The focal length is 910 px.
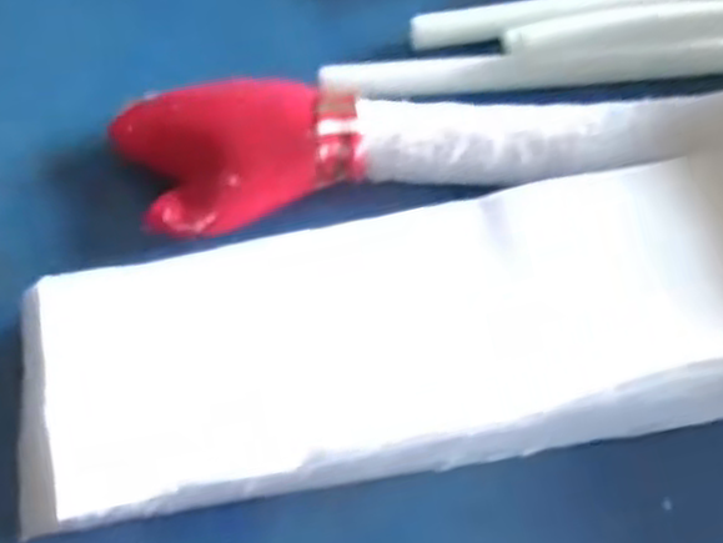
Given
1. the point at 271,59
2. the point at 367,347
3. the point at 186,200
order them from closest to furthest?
1. the point at 367,347
2. the point at 186,200
3. the point at 271,59

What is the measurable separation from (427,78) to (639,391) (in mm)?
175

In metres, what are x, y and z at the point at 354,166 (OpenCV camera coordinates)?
(-0.003, -0.044, 0.382)

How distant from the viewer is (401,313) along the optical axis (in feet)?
1.130

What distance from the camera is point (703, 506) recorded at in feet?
1.108

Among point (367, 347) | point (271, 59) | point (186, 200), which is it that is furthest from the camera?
point (271, 59)

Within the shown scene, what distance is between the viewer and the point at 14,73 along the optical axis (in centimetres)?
43.6

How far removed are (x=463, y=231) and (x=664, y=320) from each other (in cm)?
8.4

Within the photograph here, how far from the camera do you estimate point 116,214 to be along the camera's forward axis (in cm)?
40.0

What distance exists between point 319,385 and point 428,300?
53 millimetres

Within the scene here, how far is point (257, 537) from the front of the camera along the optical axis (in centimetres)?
33.8

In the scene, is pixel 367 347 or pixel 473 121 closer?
pixel 367 347

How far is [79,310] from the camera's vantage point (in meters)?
0.342

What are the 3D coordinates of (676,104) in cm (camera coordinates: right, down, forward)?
(13.4, -7.1, 38.5)

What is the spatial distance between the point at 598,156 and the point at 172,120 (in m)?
0.181

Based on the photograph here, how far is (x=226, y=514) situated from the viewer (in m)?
0.341

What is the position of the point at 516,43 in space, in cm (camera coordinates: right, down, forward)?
(7.2, -10.6, 42.2)

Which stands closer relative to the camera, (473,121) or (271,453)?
(271,453)

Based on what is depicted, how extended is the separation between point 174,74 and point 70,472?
20.4 cm

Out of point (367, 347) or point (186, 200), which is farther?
point (186, 200)

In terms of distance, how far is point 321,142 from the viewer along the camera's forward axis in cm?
37.6

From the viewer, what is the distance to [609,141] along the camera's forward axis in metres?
0.378

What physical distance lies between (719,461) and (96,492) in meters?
0.230
